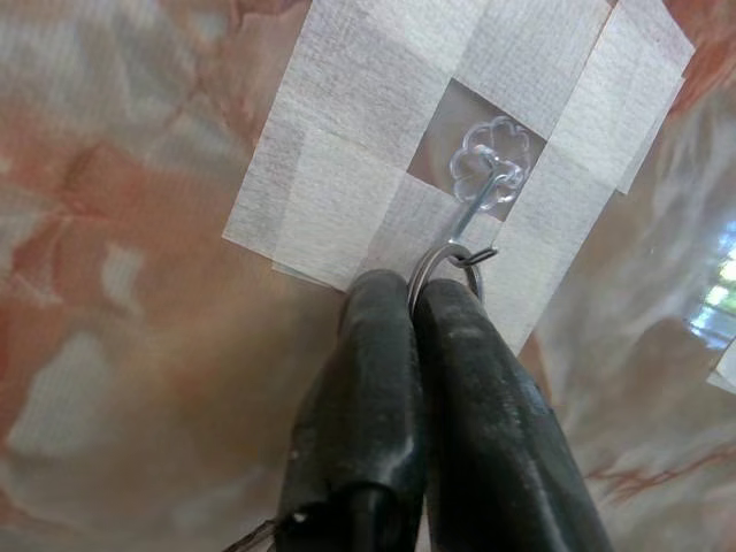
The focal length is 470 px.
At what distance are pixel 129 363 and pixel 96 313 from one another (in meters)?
0.014

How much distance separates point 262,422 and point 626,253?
0.122m

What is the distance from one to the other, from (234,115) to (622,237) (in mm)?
119

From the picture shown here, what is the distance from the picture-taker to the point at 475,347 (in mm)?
68

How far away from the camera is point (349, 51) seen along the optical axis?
0.097 metres

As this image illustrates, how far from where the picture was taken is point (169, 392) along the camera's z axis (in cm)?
11.3

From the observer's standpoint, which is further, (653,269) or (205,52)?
(653,269)

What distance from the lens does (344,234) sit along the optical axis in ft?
0.366

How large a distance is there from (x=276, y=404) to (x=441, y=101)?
0.087m

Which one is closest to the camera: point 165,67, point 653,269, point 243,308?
point 165,67

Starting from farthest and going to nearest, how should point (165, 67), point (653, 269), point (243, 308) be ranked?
point (653, 269), point (243, 308), point (165, 67)

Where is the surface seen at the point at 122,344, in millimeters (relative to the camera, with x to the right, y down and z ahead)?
(-56, 17, 105)

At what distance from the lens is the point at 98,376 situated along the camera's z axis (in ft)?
0.348

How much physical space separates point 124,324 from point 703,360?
0.693 ft

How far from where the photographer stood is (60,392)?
0.343 feet

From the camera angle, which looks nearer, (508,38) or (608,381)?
(508,38)

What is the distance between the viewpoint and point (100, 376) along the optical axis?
4.18 inches

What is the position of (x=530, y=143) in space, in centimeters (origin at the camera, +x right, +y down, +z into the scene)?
(4.2, -3.3, 12.0)

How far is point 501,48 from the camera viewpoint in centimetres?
10.8

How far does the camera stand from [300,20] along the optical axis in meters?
0.092

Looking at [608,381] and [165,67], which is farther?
[608,381]

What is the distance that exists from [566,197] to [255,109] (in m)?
0.087

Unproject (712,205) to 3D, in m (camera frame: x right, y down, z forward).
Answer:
(0.115, -0.022, 0.154)
